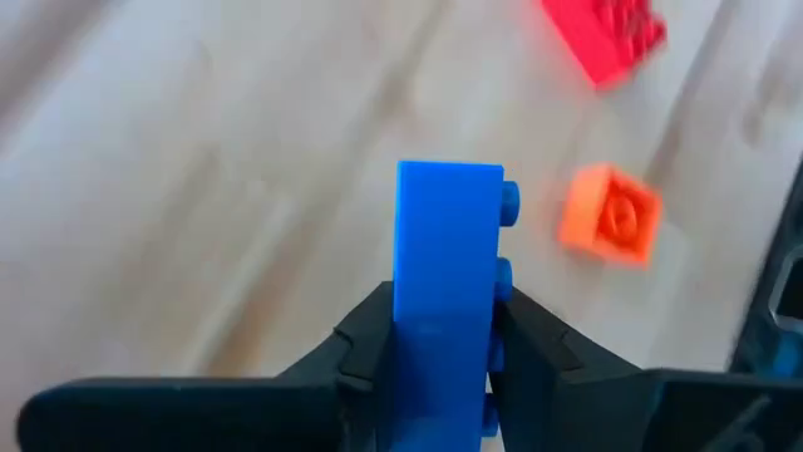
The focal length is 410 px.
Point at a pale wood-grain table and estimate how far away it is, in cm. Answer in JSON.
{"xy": [188, 188], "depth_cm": 13.3}
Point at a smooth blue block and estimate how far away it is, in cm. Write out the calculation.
Location: (448, 283)
Opposite edges: (393, 303), (492, 313)
Size in the image = sqrt((492 - 393)**2 + (313 - 303)**2) = 100 px
Physical size ~ 2.0 cm
Distance from the camera = focal length * physical size / size in the image = 410 * 2.0 / 100 = 8.2 cm
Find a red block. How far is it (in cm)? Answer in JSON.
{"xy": [606, 35], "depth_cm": 16.8}
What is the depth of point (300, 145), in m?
0.144
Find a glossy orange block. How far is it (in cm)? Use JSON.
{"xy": [610, 216], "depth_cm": 15.9}
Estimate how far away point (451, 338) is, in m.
0.082
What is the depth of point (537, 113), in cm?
17.3
